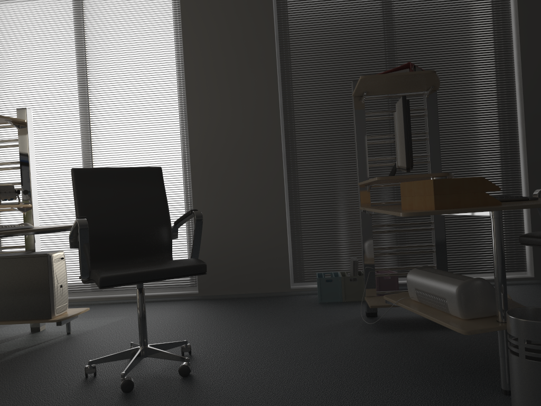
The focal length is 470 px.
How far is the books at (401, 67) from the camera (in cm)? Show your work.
Opposite edges: (379, 73), (422, 70)
Physical span ≈ 26.5 cm
Span in pixels = √((422 - 379)² + (73 - 70)²) = 43 px
Depth = focal length · physical span / span in pixels = 470 · 26.5 / 43 = 289.7 cm
